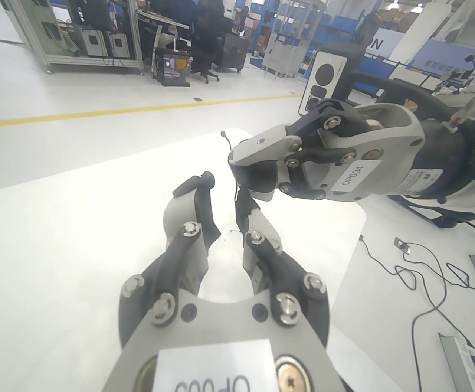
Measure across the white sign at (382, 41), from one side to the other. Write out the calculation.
Real size: about 61.2 cm
Edges: (374, 36), (394, 48)
Size in pixels = sqrt((394 - 374)^2 + (48 - 36)^2) = 23 px
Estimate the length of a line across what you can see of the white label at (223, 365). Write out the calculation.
Real size: about 3.4 cm
Edges: (156, 365), (274, 365)
Size in pixels = 274 - 156 = 118 px
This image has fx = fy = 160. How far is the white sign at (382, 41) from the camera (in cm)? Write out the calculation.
Distance from the camera = focal length * real size / size in pixels = 160 * 61.2 / 23 = 425.7 cm
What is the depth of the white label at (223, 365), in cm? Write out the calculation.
Distance from the camera = focal length * real size / size in pixels = 160 * 3.4 / 118 = 4.6 cm
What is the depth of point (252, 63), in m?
4.945
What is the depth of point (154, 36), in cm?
243.0
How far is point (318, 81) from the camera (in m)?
0.171
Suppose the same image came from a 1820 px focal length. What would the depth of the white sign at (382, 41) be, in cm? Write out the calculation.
Distance from the camera = focal length * real size / size in pixels = 1820 * 61.2 / 23 = 4842.8 cm
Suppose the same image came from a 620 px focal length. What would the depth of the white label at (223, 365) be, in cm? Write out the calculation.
Distance from the camera = focal length * real size / size in pixels = 620 * 3.4 / 118 = 17.9 cm
